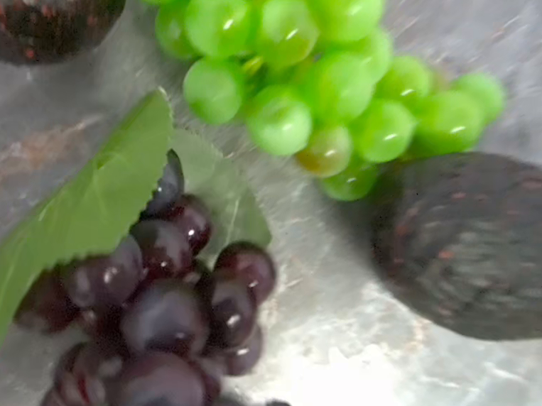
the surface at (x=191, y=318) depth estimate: 10.7 cm.
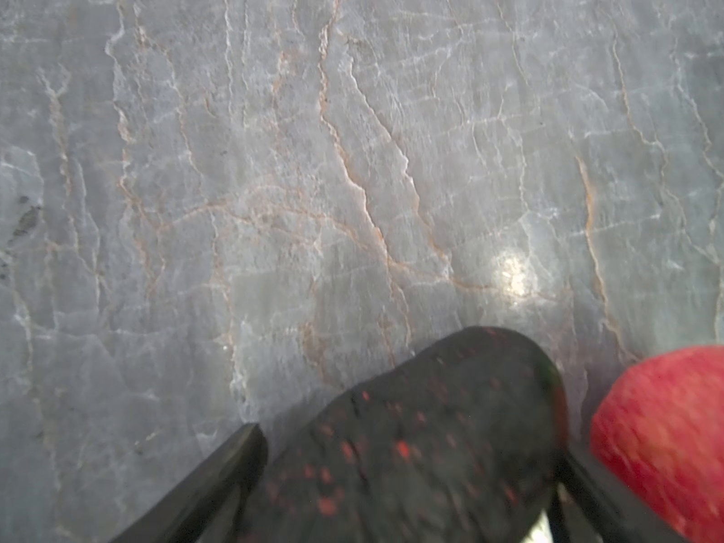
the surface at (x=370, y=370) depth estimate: 10.8 cm.
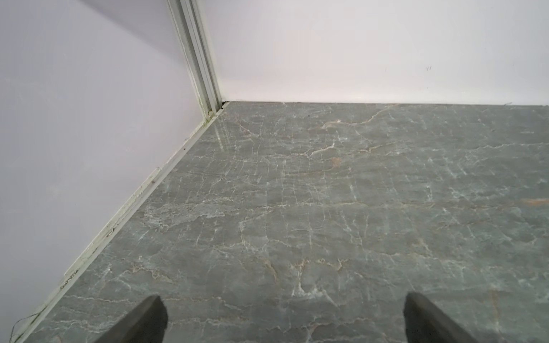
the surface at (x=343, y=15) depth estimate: 37.3 cm.
